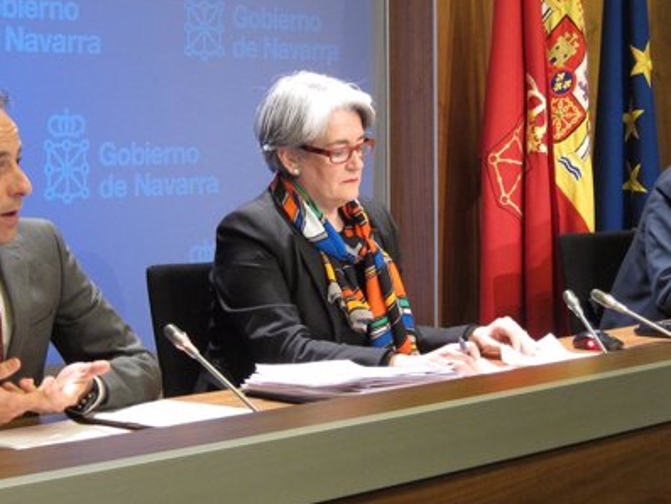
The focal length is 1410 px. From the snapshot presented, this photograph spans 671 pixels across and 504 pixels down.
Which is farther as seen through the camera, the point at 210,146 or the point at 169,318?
the point at 210,146

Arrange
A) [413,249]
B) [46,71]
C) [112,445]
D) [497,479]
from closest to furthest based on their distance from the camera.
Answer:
[112,445] < [497,479] < [46,71] < [413,249]

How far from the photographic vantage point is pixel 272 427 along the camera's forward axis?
166 centimetres

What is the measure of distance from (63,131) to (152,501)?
2.80 m

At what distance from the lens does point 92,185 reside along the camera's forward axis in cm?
421

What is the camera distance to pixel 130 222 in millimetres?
4356

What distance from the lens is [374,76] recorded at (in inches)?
205

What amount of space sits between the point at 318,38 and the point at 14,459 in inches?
143

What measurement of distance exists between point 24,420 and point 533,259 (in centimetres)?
303

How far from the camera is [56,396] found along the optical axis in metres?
2.36

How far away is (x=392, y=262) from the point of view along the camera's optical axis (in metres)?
3.51

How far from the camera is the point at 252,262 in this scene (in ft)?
10.5

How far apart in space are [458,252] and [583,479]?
10.7ft

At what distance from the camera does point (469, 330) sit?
134 inches

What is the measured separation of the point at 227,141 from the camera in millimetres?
4660

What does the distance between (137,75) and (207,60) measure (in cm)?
30

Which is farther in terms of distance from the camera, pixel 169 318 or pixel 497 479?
pixel 169 318

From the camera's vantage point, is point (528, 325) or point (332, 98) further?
point (528, 325)

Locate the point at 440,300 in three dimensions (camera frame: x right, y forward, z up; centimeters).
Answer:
(38, 517, -18)

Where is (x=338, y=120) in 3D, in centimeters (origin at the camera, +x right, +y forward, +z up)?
(1, 331, 31)

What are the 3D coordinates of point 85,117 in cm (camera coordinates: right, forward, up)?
(-74, 418, 40)

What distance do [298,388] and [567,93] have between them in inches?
114

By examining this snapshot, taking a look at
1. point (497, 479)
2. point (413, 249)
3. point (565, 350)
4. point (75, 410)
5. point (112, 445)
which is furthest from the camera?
point (413, 249)
